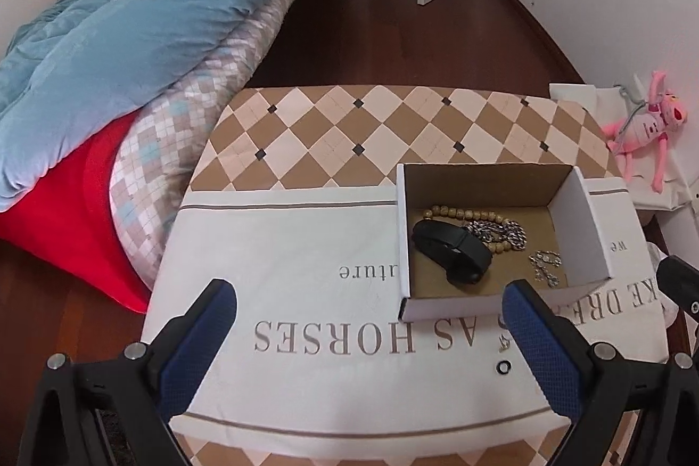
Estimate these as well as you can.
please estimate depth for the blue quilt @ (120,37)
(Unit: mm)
Its depth is about 336 mm.
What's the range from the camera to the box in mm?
Somewhere near 318 mm.
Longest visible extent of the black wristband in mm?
I make the black wristband about 72 mm.
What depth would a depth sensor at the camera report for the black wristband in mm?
Looks like 257 mm.
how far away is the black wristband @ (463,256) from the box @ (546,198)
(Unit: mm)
approx 137 mm
